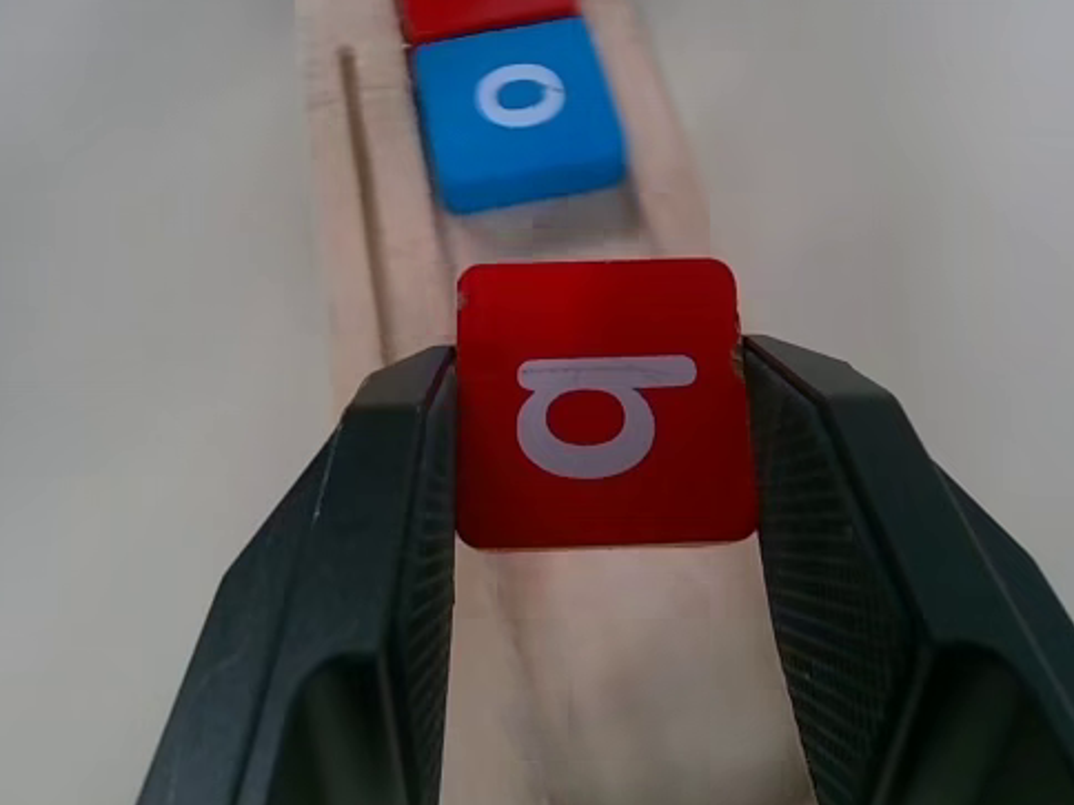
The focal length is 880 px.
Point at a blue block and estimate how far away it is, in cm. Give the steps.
Location: (520, 127)
Opposite edges: (425, 132), (611, 98)
Size in the image = sqrt((611 - 425)^2 + (132 - 98)^2) = 189 px
Real size ≈ 3.0 cm
Depth = focal length * real size / size in the image = 880 * 3.0 / 189 = 14.0 cm
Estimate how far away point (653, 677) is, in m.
0.116
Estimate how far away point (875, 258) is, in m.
0.141
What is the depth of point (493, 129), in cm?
14.1
